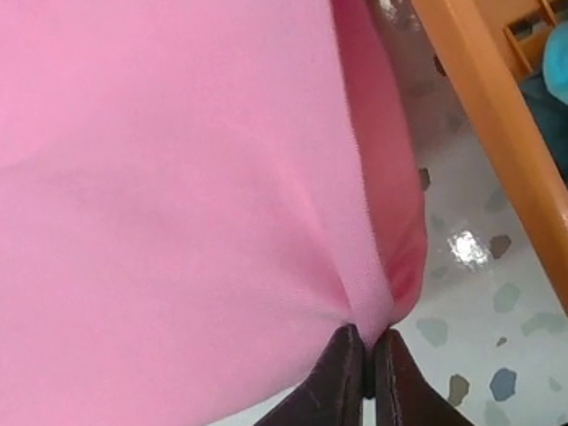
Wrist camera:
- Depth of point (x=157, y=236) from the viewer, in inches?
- 10.5 inches or so.
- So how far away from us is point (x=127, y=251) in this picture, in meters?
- Point (x=127, y=251) sits about 0.271 meters away.
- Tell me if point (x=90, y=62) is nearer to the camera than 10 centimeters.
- nope
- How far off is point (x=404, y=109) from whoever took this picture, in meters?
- Roughly 0.264 meters from the viewpoint.
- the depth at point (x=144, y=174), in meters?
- Roughly 0.266 meters from the viewpoint.
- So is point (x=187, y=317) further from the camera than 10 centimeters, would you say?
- yep
